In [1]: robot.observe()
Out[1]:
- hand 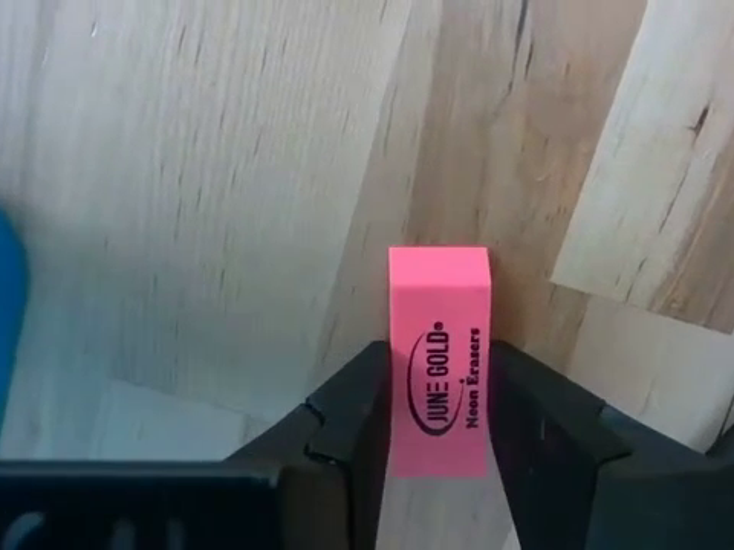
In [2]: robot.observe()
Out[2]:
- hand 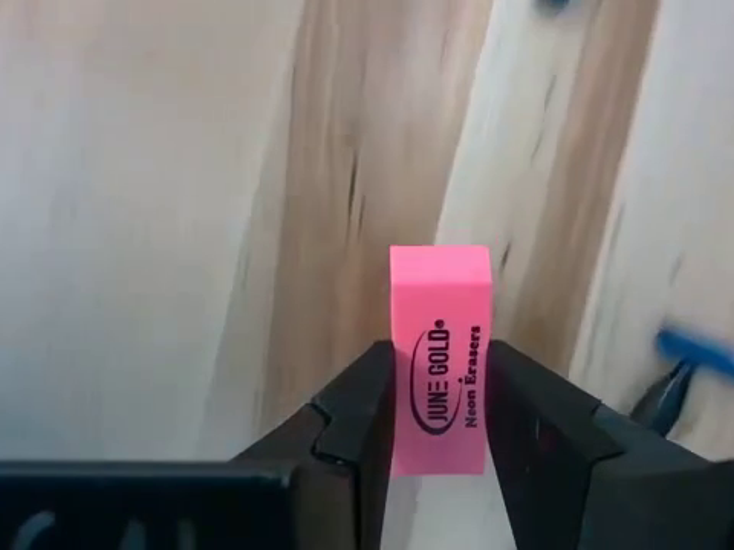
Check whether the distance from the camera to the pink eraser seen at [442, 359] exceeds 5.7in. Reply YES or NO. NO
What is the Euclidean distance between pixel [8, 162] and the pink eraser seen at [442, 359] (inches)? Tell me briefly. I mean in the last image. About 4.1in apart.
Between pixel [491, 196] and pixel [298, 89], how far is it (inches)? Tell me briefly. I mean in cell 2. roughly 2.1in
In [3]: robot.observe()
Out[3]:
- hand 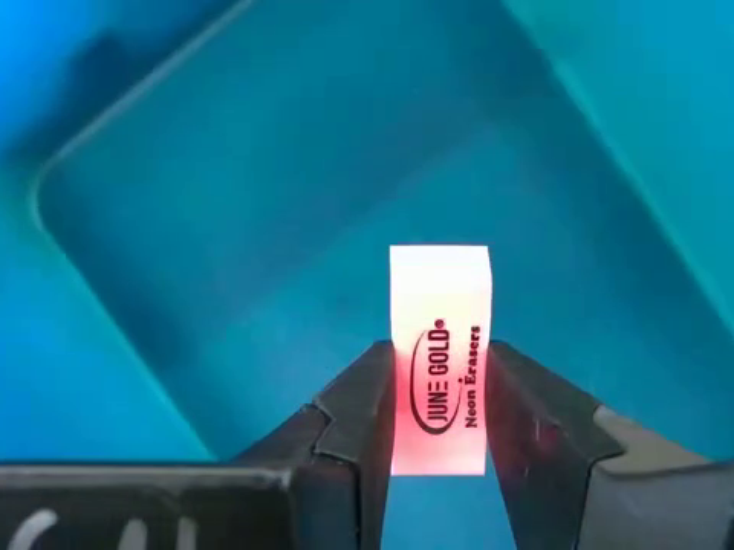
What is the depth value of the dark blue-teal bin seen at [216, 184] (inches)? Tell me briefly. It's about 6.6in away.
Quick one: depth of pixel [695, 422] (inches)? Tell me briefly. Roughly 5.9in from the viewpoint.
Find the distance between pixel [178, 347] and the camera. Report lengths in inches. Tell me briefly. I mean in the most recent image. Approximately 6.9in.
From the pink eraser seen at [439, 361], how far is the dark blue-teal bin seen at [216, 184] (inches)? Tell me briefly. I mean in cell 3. Around 4.2in, point to point.
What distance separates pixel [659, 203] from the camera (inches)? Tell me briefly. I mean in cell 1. It's roughly 3.7in from the lens.
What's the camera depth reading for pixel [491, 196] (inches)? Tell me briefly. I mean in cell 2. Roughly 4.9in from the viewpoint.
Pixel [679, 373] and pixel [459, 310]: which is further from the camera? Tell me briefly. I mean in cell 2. It would be pixel [679, 373].
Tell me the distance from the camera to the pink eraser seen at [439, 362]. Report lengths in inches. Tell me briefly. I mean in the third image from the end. 3.8in from the camera.
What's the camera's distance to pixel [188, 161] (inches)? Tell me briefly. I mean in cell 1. Around 3.8in.
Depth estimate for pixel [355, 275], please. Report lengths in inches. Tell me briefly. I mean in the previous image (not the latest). It's about 4.8in away.
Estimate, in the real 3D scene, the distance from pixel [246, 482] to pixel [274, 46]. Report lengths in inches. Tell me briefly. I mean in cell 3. Looks like 6.1in.
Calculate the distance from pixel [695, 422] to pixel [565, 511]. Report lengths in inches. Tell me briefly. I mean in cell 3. Approximately 4.6in.
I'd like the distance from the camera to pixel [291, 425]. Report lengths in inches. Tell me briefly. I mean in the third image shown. Looks like 2.7in.
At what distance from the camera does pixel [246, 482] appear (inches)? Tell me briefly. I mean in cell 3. 1.4in or so.
